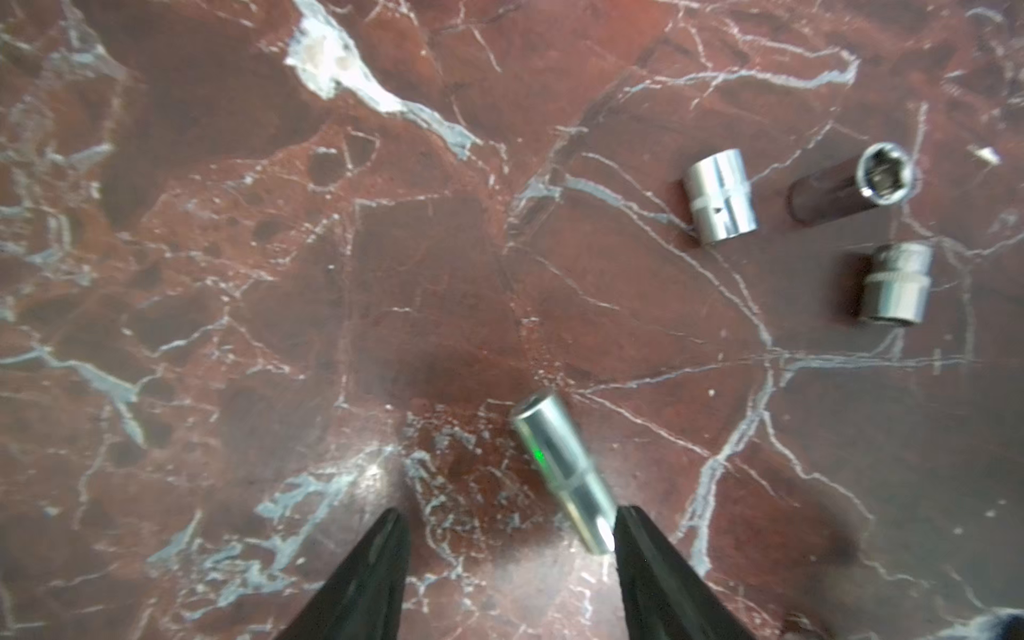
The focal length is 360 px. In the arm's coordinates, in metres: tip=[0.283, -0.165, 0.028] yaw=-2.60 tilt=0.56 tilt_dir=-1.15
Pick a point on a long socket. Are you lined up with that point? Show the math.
Long socket: at (562, 471)
Going straight down, the gripper lands at: (508, 506)
Offset right in the picture ≈ 0.014 m
Offset up in the picture ≈ 0.010 m
Picture right, in the arm's axes = (cos(yaw), sin(yaw)) = (cos(-2.60), sin(-2.60)) = (-0.857, -0.516)
Picture up, in the arm's axes = (-sin(yaw), cos(yaw)) = (0.516, -0.857)
Move = offset right × picture right + offset up × picture up = 0.014 × (-0.857, -0.516) + 0.010 × (0.516, -0.857) = (-0.007, -0.016) m
New position = tip + move = (0.283, -0.165) + (-0.007, -0.016) = (0.276, -0.181) m
Distance to move = √((-0.007)² + (-0.016)²) = 0.017 m
Lined up (within 0.02 m)? 0.017 < 0.02, so yes
